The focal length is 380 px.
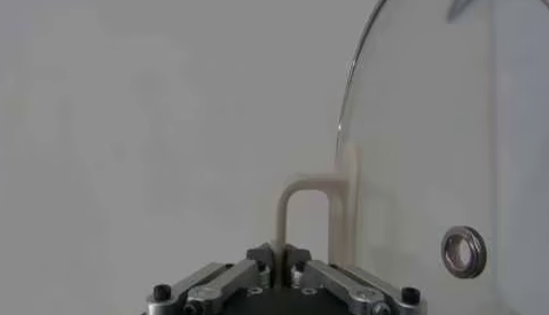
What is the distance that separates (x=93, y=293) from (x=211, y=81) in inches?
13.31

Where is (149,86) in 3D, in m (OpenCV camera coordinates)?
(-0.170, -0.096, 0.506)

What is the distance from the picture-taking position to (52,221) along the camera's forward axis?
50.8 centimetres

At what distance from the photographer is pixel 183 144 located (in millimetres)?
507

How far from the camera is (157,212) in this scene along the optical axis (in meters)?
0.51

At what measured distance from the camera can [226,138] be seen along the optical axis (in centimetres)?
50.8

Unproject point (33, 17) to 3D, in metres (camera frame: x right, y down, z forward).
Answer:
(-0.334, -0.194, 0.505)

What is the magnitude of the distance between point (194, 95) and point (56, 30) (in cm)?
21.3

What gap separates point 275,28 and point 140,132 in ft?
0.76

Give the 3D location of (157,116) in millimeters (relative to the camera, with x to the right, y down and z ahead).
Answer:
(-160, -56, 506)

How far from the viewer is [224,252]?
0.51 m

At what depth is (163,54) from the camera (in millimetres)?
506

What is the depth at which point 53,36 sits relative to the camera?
19.90 inches

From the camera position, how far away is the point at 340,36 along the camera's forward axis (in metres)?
0.51

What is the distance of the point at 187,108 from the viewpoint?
50.7 centimetres

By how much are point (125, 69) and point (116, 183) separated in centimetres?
15.7

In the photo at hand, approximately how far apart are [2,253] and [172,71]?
0.35 m

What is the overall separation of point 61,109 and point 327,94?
1.202ft
